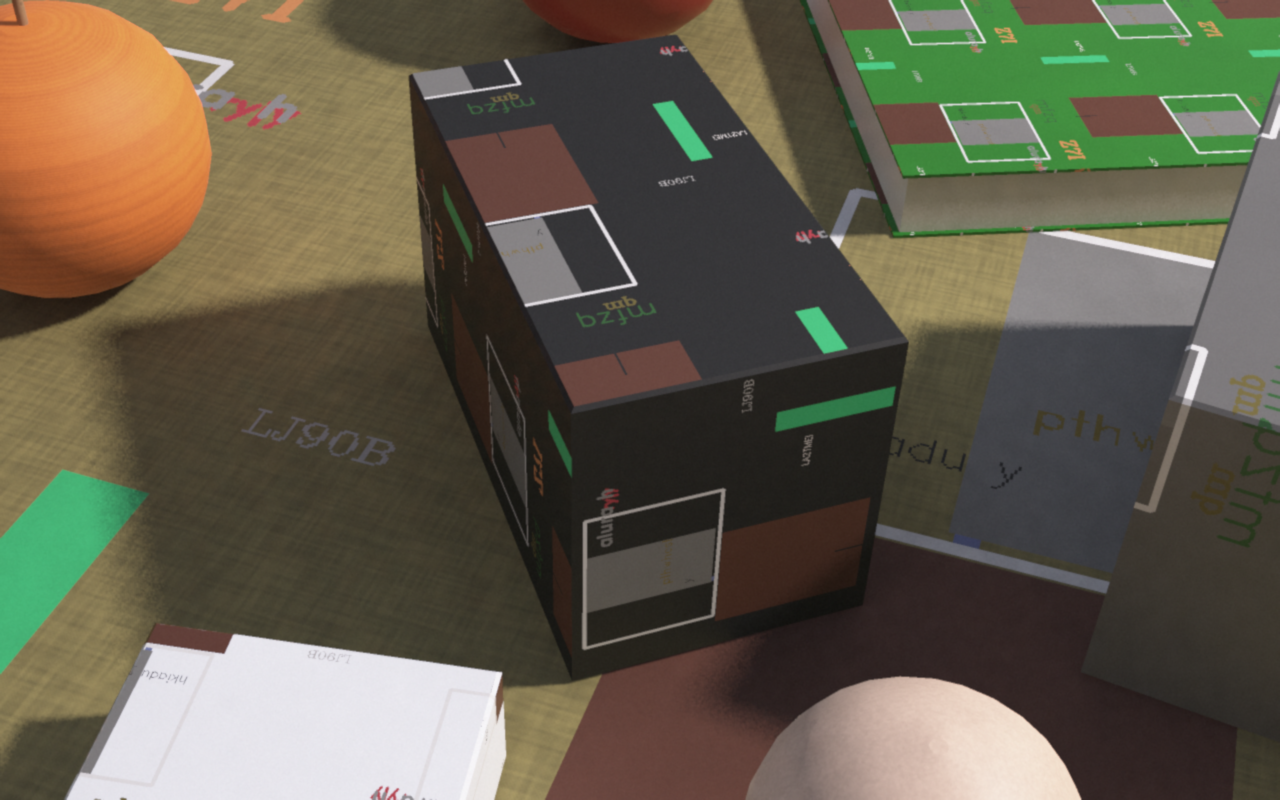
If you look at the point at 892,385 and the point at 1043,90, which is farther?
the point at 1043,90

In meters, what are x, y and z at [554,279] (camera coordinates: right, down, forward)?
(-0.016, -0.023, 0.299)

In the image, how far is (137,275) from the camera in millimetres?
403

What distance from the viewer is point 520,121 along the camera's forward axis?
1.121 feet

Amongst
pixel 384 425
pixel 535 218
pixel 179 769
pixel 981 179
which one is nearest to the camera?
pixel 179 769

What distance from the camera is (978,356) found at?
15.80 inches

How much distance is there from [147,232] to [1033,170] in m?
0.230

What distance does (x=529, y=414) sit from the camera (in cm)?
30.5

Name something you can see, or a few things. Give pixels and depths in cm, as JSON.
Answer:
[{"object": "box", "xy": [650, 350], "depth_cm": 28.4}]

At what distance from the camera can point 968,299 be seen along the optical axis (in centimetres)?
41.9

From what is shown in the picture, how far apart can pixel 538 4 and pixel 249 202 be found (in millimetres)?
114

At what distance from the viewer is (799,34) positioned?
0.526 metres

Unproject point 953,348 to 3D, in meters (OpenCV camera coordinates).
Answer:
(0.079, -0.013, 0.403)

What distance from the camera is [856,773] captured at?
240mm

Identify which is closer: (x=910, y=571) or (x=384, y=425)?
(x=910, y=571)

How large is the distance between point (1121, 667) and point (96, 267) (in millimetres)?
251

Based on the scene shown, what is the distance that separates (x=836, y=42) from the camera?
0.502 m

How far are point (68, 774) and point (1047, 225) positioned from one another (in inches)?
11.39
